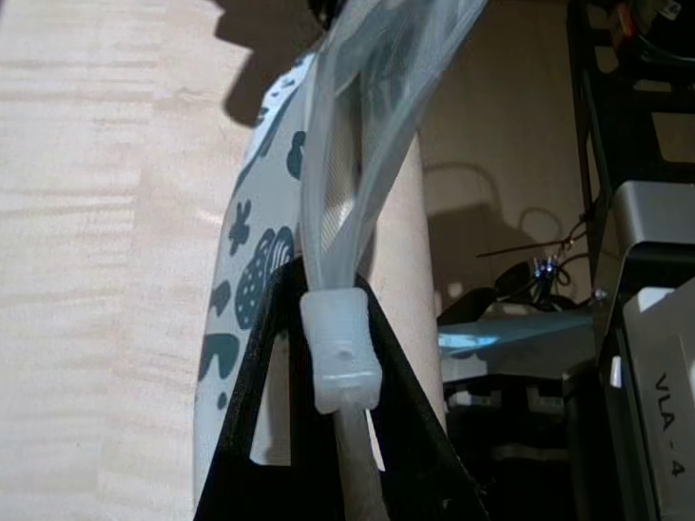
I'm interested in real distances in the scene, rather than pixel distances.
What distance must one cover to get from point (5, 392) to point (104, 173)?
0.331 ft

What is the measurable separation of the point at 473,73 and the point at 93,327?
1265 mm

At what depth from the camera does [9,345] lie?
0.214 m

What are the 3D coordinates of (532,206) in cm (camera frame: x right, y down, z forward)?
(34.3, -9.7, 122.9)

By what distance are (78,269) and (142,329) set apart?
3.7 cm

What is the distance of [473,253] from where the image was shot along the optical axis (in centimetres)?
116.0

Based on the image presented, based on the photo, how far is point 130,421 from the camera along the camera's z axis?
0.210 metres

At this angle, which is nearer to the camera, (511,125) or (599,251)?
(599,251)

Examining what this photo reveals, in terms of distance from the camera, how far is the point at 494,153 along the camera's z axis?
1.276 meters

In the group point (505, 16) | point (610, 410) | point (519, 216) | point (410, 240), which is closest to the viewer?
point (410, 240)

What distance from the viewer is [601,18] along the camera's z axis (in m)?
0.589

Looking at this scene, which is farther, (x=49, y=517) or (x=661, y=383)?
(x=661, y=383)

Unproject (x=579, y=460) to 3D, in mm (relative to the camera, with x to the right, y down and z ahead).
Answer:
(189, 167, 529)

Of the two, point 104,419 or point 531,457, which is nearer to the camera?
point 104,419

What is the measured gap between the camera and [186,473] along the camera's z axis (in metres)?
0.206

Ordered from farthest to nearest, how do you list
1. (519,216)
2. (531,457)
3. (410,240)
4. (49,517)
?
(519,216) → (531,457) → (410,240) → (49,517)

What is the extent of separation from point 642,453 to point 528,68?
3.722 feet

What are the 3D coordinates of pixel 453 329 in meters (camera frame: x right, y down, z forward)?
(0.143, 0.097, 0.872)

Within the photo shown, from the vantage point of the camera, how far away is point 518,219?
1209 millimetres

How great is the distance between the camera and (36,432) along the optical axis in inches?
7.93

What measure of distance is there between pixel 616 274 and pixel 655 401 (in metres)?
0.099

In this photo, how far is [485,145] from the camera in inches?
50.38

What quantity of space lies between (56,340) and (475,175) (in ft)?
3.608
